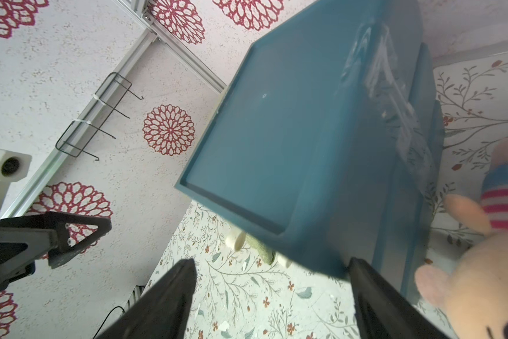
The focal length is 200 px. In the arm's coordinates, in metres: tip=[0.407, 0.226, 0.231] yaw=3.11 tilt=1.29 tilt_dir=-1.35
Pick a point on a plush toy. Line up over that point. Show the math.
Plush toy: at (494, 298)
Spot straight below the gripper: (272, 271)
Error right in the image ≈ 0.081 m
Error up in the image ≈ -0.001 m
Image right, in the arm's axes = (cos(yaw), sin(yaw)) = (cos(3.11), sin(3.11)) = (-1.000, 0.032)
Image up, in the arm's axes = (-sin(yaw), cos(yaw)) = (-0.032, -1.000)
Move = error right × image right + error up × image up = 0.081 × (-1.000, 0.032) + (-0.001) × (-0.032, -1.000) = (-0.081, 0.004) m
New position = tip + move = (0.407, 0.226) + (-0.081, 0.004) = (0.326, 0.230) m
Distance to move = √((-0.081)² + 0.004²) = 0.081 m
Lined up before the move (within 0.02 m)? 0.081 ≥ 0.02, so no
